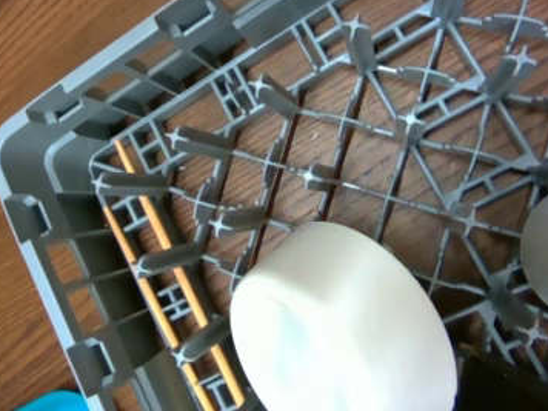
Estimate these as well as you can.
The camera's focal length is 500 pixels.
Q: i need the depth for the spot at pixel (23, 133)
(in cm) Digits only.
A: 28.2
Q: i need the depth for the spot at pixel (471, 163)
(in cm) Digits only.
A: 30.0
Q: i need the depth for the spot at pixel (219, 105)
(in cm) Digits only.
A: 33.8
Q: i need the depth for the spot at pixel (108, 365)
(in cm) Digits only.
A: 28.7
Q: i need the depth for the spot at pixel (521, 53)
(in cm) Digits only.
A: 29.5
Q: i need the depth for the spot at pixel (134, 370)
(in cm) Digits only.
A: 30.2
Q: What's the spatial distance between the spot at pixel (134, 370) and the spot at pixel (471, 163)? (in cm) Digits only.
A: 23.5
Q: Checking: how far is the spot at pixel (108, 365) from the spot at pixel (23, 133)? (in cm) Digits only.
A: 14.7
